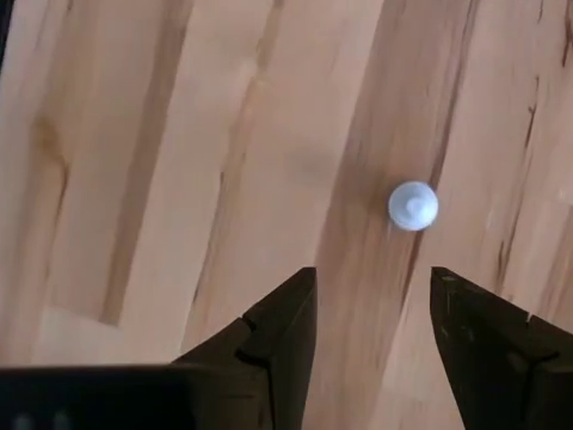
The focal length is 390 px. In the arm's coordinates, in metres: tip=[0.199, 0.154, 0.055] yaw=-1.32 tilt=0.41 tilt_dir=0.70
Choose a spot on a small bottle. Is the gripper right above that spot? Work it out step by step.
Small bottle: pixel (412, 204)
Going straight down, the gripper lands at: (390, 259)
Offset right in the picture ≈ 0.009 m
Offset up in the picture ≈ 0.023 m
Picture right, in the arm's axes = (cos(yaw), sin(yaw)) = (cos(-1.32), sin(-1.32)) = (0.248, -0.969)
Picture up, in the arm's axes = (-sin(yaw), cos(yaw)) = (0.969, 0.248)
Move = offset right × picture right + offset up × picture up = 0.009 × (0.248, -0.969) + 0.023 × (0.969, 0.248) = (0.025, -0.003) m
Goal = tip + move = (0.199, 0.154) + (0.025, -0.003) = (0.224, 0.151) m
Length of the move = √(0.025² + (-0.003)²) = 0.025 m
Lined up (within 0.02 m)? 0.025 ≥ 0.02, so no
